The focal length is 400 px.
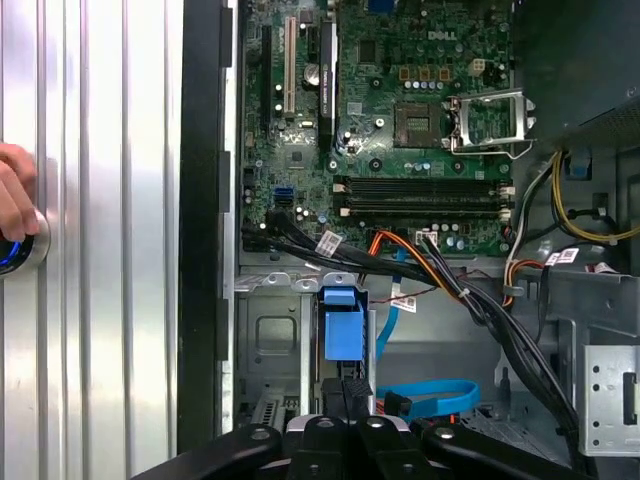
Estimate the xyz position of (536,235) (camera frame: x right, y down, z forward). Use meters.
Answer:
(0.206, -0.008, 0.371)

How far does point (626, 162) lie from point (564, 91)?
131 millimetres

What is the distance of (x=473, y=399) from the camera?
20.8 centimetres

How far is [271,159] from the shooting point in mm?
360

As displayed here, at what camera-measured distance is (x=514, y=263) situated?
1.132 feet

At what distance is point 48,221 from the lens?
37.3 centimetres

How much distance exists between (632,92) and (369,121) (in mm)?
192

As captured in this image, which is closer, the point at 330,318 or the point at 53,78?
the point at 330,318

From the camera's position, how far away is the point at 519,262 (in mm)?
344

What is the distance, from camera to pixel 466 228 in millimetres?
357

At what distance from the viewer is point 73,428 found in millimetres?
371

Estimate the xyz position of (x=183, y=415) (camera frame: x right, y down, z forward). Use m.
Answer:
(-0.067, 0.086, 0.198)

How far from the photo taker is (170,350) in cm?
37.5

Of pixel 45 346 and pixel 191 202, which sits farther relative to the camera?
pixel 45 346

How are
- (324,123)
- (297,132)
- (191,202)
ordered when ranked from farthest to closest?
(297,132) > (324,123) > (191,202)

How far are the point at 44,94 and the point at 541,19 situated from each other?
0.454 meters

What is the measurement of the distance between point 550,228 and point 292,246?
0.249 m

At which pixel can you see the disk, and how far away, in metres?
(343,335), 0.219 metres
